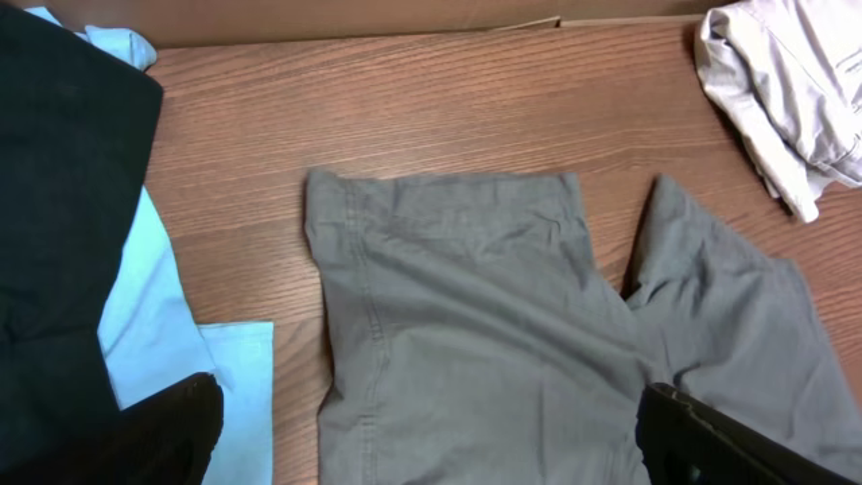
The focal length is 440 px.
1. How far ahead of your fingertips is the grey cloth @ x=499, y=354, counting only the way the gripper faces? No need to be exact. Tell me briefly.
About 26 cm, forward only.
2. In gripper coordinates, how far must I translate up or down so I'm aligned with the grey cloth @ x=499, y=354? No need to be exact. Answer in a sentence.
The gripper should go 21 cm down.
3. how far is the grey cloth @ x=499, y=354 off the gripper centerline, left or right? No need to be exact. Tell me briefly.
Approximately 6 cm right.
